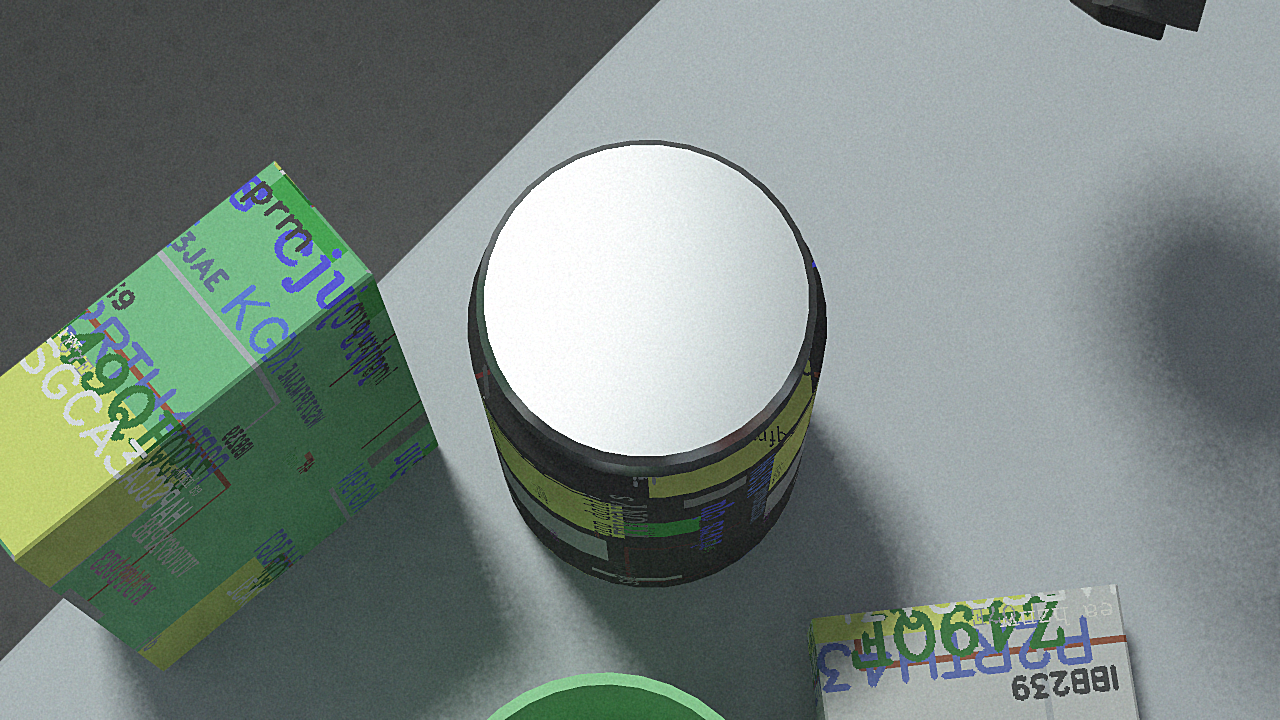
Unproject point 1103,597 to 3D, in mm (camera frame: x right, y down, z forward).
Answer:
(125, 64, 686)

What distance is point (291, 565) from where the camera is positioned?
0.720 metres

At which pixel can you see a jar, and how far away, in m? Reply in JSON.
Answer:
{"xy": [648, 359], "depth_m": 0.583}

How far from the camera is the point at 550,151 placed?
0.753m

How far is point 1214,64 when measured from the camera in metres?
0.758

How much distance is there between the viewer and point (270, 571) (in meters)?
0.709

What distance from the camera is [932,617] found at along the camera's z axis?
0.685 meters

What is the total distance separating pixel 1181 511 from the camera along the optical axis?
0.723 m

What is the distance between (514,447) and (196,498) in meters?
0.077

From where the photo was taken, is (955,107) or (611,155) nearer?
(611,155)

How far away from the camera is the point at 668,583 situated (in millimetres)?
707

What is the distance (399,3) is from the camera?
60.91 inches

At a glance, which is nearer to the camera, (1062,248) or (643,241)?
(643,241)

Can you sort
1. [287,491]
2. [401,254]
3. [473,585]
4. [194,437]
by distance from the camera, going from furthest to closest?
[401,254], [473,585], [287,491], [194,437]

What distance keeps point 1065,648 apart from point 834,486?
8.4 cm

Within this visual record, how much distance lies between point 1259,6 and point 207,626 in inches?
14.19

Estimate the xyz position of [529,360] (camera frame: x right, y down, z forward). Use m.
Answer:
(-0.025, 0.000, 0.584)

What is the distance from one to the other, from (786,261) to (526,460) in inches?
3.13
